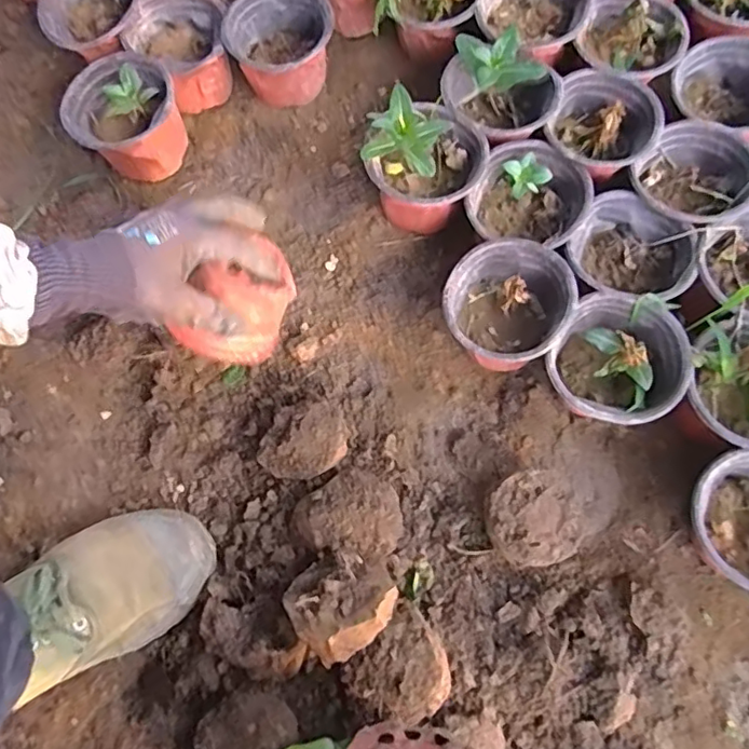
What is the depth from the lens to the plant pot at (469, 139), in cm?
53.8
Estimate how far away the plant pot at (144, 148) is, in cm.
56.9
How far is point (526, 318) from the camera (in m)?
0.466
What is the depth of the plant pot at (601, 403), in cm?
48.2
